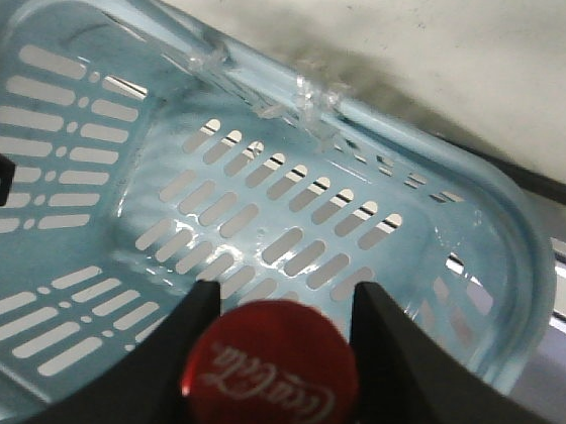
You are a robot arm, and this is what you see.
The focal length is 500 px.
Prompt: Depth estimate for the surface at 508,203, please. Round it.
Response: 16 cm

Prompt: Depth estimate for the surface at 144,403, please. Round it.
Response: 7 cm

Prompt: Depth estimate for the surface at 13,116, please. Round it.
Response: 26 cm

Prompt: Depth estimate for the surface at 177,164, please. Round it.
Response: 36 cm

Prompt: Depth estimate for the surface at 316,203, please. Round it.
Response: 33 cm

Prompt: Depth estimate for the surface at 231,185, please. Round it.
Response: 36 cm

